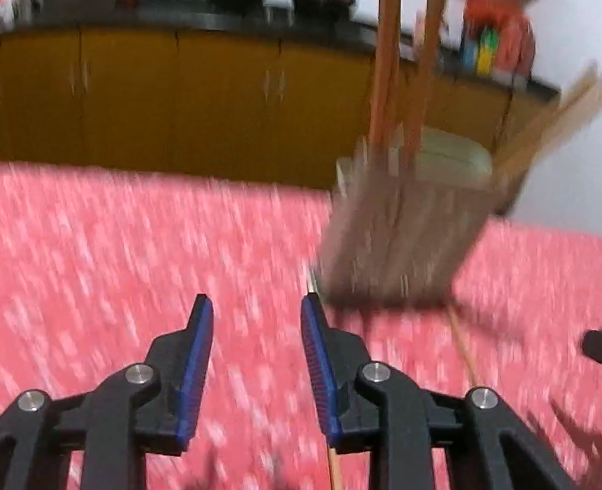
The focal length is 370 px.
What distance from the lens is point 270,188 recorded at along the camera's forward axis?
1.572 meters

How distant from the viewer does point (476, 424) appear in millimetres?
66

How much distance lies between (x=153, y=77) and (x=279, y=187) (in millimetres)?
709

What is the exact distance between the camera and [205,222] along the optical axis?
37.9 centimetres

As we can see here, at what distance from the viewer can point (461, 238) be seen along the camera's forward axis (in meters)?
0.292

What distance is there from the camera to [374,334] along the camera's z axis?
306mm

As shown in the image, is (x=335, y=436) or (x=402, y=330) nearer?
(x=335, y=436)

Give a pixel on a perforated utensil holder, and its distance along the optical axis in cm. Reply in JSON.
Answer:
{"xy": [406, 227], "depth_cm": 27.1}

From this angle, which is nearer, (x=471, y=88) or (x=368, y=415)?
(x=368, y=415)

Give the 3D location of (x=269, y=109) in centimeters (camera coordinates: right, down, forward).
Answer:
(-11.4, -52.3, 133.9)

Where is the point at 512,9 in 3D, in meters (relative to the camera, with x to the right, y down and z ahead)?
(1.312, -1.328, 1.550)

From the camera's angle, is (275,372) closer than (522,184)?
Yes

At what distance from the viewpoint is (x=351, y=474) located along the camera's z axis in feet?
0.665

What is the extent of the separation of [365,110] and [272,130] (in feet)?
1.307

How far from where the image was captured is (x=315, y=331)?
0.103m

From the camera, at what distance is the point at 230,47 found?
1.153 m

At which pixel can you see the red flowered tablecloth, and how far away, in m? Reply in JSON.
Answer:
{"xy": [52, 280], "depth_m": 0.262}

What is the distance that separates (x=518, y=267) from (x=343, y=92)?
43.70 inches

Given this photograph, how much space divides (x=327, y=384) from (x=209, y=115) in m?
1.377
